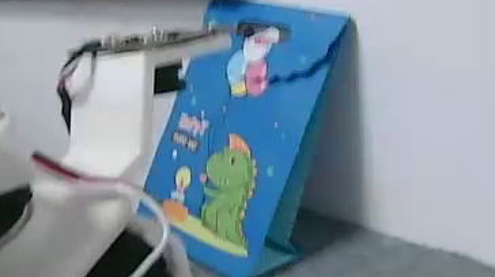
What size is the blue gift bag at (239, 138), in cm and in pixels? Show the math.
Actual span ≈ 25.4 cm
Edge pixels: (210, 268), (270, 5)
Apparent span = sqrt((270 - 210)^2 + (268 - 5)^2) = 270 px
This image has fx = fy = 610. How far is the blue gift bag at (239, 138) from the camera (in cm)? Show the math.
Distance = focal length * actual span / apparent span = 610 * 25.4 / 270 = 57.4 cm
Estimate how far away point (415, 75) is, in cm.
52.4
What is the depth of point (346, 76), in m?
0.57
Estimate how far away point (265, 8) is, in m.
0.57
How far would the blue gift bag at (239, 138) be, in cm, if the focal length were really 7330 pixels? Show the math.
Distance = focal length * actual span / apparent span = 7330 * 25.4 / 270 = 689.6 cm
